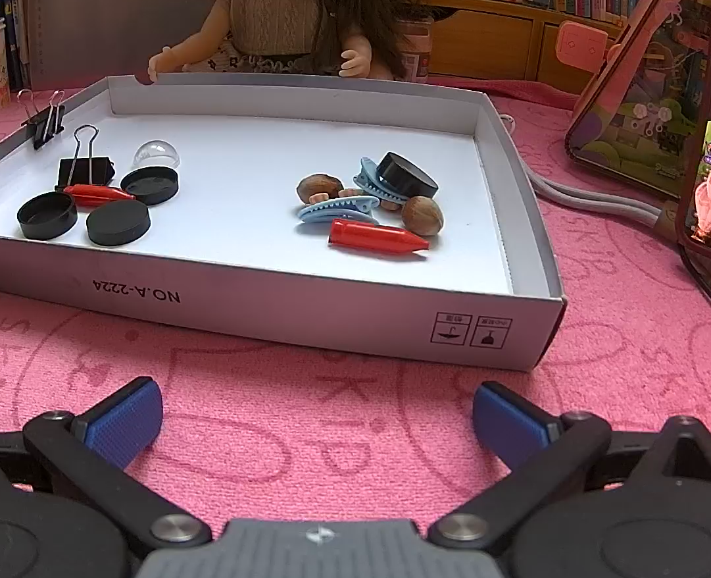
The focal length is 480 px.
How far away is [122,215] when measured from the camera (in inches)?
8.85

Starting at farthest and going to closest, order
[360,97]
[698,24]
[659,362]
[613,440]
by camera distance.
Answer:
[360,97] > [698,24] > [659,362] > [613,440]

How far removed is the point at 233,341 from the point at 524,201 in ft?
0.472

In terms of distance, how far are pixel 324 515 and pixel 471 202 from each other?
19.2 cm

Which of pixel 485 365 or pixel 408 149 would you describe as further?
pixel 408 149

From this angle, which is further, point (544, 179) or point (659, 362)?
point (544, 179)

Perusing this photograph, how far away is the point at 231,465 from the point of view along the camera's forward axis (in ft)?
0.461

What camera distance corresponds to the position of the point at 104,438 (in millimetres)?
94

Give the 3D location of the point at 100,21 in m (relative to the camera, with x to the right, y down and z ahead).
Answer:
(-0.268, -0.284, 0.413)

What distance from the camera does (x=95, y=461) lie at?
2.70 inches

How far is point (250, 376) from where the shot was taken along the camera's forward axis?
167 mm

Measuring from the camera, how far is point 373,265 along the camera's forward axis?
220mm

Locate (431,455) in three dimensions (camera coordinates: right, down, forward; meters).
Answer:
(0.024, 0.053, 0.148)

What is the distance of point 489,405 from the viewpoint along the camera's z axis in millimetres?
132

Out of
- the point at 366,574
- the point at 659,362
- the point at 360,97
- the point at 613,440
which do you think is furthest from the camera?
the point at 360,97

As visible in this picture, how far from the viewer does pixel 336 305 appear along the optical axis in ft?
0.534

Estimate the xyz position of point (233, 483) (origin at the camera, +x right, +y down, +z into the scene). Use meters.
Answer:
(-0.036, 0.059, 0.136)

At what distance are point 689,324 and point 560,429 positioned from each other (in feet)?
0.524

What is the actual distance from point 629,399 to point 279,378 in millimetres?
134

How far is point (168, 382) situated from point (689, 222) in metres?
0.266

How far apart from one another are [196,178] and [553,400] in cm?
22.4

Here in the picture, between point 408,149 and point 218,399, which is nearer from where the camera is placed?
point 218,399

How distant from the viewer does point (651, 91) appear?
0.269 metres
